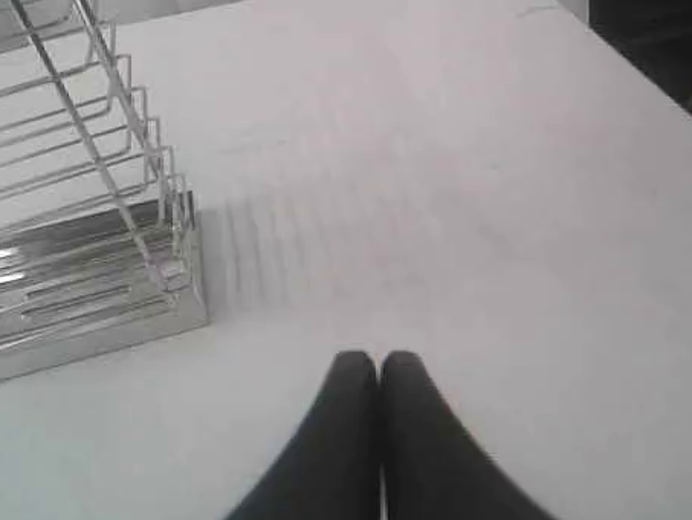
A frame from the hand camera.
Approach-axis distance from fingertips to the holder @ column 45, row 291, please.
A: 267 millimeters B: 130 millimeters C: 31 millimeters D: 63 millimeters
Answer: A
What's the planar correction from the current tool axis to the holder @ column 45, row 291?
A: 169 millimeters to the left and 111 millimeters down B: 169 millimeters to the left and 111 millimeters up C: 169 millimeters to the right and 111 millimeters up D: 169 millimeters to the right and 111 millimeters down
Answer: A
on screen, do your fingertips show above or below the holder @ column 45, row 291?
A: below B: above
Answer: A
